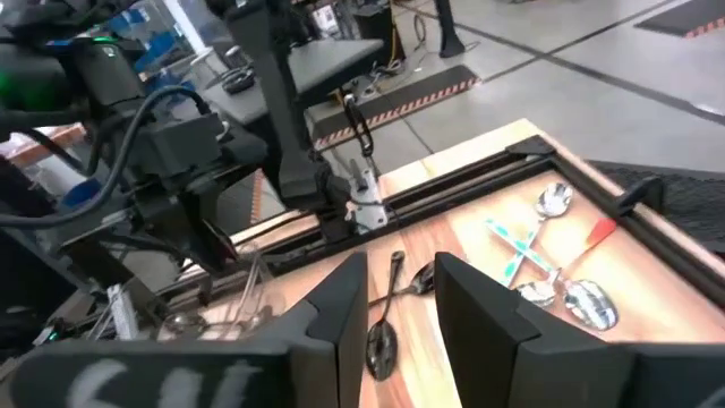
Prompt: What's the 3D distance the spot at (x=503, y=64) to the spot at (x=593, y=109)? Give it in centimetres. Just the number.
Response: 119.6

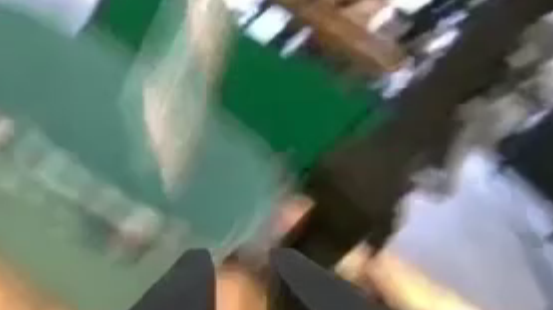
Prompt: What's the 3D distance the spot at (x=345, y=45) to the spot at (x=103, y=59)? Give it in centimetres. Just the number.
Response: 140.9

